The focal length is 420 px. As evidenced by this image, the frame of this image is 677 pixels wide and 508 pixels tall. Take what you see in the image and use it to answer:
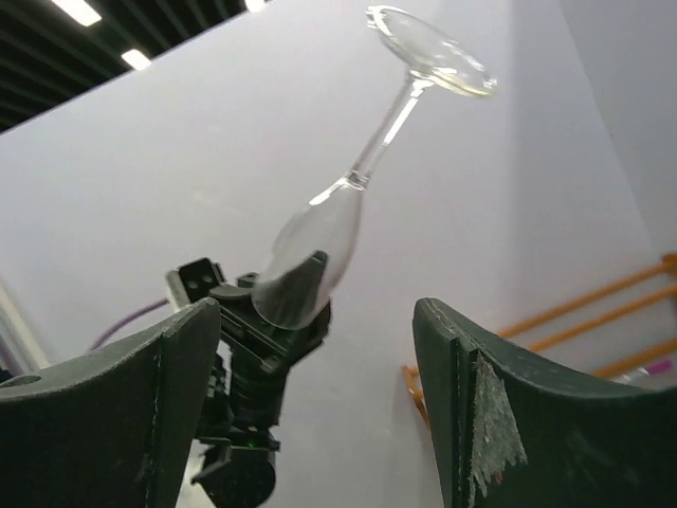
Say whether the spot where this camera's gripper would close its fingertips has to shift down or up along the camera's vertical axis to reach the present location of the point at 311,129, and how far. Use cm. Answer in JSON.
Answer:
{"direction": "up", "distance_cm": 22.4}

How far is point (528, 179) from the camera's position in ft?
2.251

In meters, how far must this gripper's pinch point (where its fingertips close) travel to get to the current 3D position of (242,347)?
0.226

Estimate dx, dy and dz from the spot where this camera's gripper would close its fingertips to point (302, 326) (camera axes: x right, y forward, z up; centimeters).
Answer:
(-2.2, 18.6, -3.8)

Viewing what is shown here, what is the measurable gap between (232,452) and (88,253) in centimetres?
48.1

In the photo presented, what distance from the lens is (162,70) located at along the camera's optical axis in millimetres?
659

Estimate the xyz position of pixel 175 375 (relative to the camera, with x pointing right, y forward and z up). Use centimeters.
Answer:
(-4.2, 10.5, -3.0)

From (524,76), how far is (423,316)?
0.671 metres

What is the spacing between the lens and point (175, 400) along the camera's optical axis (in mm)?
104

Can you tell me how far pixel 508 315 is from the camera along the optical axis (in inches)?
28.10

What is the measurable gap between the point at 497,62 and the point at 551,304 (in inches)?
16.19

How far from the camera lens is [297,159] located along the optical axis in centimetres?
67.7

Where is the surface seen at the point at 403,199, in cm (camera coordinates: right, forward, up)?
(10.6, 68.6, 9.6)

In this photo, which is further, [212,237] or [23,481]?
[212,237]

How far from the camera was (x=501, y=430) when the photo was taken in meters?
0.076

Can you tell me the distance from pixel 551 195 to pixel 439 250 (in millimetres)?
208

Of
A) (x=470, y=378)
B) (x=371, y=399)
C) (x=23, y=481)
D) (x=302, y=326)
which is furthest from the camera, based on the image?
(x=371, y=399)

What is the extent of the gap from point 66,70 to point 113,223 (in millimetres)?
2478

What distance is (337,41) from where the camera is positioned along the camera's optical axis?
2.156 feet

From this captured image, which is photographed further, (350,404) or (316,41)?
(350,404)

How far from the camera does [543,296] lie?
0.711 m

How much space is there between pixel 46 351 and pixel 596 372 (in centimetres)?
95.0

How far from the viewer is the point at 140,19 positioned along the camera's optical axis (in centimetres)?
239.3

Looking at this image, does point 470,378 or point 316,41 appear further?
point 316,41

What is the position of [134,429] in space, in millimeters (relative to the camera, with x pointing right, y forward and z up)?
(-41, 83, -34)

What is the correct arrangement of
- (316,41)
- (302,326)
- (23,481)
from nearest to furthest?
1. (23,481)
2. (302,326)
3. (316,41)

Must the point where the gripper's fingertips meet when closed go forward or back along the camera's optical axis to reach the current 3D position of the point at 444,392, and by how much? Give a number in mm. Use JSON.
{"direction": "back", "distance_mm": 38}
